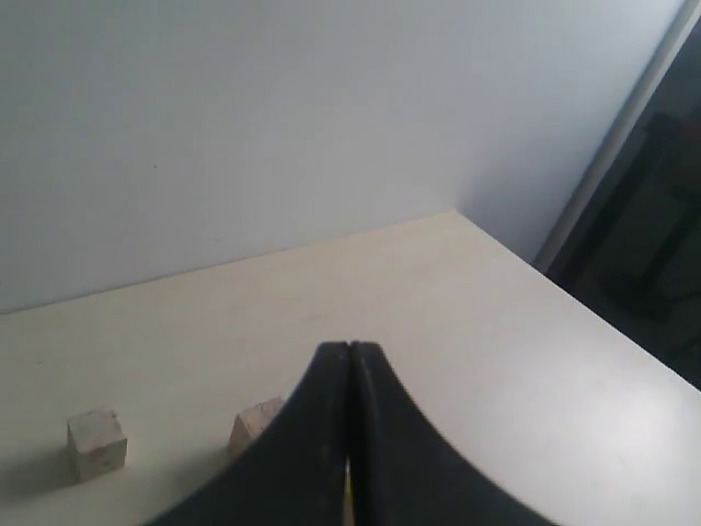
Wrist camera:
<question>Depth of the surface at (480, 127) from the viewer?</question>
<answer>about 98.9 cm</answer>
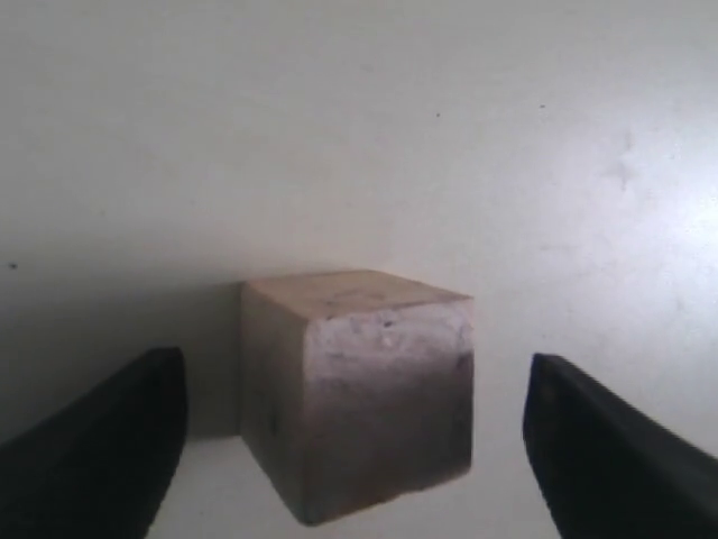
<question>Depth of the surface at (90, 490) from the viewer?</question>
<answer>about 8.0 cm</answer>
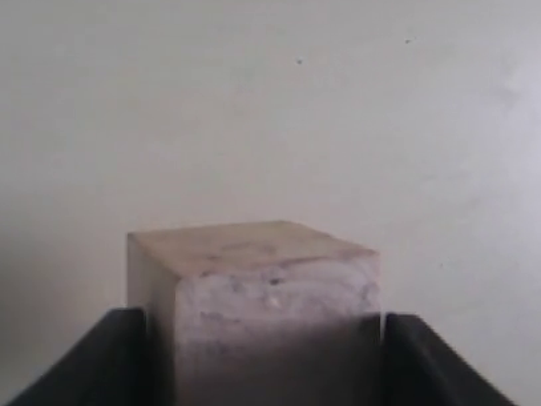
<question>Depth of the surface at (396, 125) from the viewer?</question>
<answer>about 20.8 cm</answer>
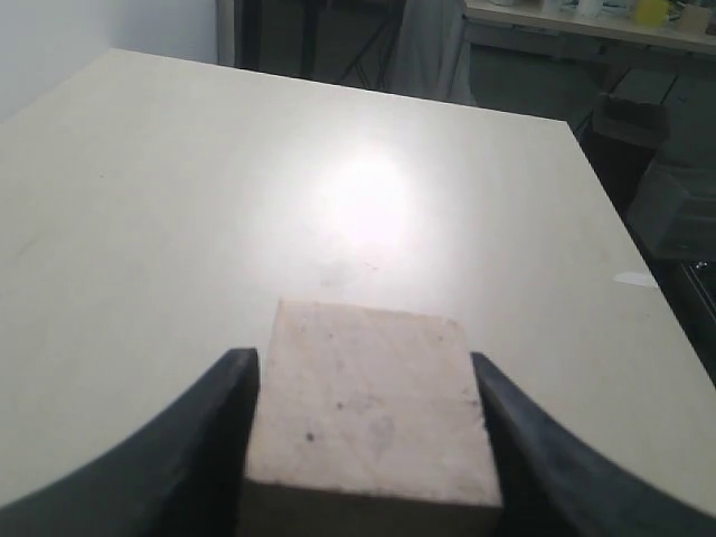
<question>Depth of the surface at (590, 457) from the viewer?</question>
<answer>about 7.9 cm</answer>
